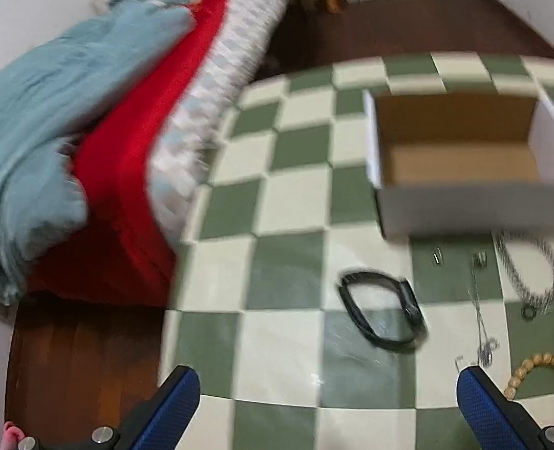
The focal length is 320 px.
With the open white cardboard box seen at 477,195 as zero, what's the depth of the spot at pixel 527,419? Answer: -137 mm
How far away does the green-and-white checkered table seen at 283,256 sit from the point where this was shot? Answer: 286 mm
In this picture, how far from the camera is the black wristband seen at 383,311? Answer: 225 mm
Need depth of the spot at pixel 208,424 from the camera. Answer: 225 mm
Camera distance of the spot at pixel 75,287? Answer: 663 mm
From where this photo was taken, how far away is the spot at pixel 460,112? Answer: 255 mm
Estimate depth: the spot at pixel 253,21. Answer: 754 mm
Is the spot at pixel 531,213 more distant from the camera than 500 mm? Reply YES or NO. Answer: NO
